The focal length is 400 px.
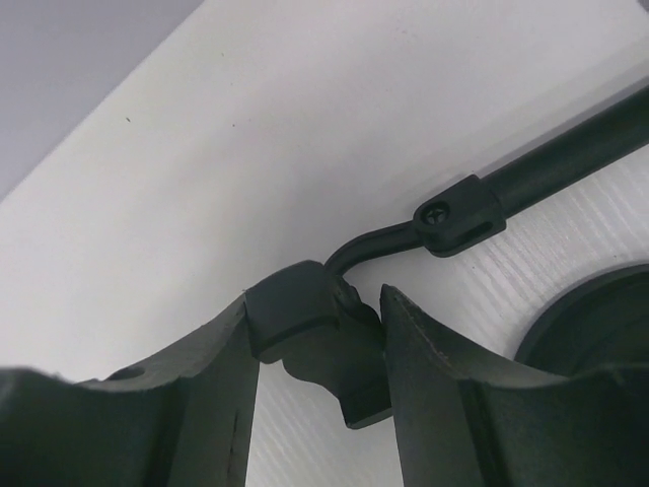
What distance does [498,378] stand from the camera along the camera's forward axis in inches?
2.63

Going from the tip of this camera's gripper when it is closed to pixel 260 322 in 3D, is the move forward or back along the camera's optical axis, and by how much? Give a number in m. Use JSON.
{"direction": "back", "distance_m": 0.033}

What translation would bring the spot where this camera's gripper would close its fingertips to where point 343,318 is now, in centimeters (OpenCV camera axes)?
(0.7, 0.4, -2.6)

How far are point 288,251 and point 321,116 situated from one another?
2.29 inches

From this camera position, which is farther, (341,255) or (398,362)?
(341,255)

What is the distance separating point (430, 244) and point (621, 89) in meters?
0.088

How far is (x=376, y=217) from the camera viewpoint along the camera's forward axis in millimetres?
162

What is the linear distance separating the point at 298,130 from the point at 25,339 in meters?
0.176

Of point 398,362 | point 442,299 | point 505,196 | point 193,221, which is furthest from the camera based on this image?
point 193,221

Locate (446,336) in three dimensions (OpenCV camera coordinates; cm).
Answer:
(2.9, 2.1, 9.6)

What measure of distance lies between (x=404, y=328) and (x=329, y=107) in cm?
10.0

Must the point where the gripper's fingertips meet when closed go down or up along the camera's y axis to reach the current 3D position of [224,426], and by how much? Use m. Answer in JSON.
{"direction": "down", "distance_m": 0.023}

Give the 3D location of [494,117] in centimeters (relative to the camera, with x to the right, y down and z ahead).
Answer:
(6.5, -5.0, 15.0)

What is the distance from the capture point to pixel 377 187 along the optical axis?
0.161m

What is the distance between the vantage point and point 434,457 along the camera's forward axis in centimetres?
7.8

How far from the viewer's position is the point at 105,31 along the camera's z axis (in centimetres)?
16.7

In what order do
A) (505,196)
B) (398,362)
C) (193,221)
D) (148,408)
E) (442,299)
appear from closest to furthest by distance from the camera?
(148,408) < (398,362) < (505,196) < (442,299) < (193,221)

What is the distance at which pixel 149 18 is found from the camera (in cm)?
16.9

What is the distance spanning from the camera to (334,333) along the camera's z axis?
0.119 m

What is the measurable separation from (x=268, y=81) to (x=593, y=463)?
0.167m

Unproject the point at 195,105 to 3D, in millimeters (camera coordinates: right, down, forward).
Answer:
(-58, -64, 175)

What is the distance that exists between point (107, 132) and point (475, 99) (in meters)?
0.164

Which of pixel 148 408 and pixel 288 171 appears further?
pixel 288 171

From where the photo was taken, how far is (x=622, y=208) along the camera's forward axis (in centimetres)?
14.3

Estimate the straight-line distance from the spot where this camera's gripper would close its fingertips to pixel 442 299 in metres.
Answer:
0.049

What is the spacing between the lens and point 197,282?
7.08 inches

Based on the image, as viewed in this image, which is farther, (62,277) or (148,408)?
(62,277)
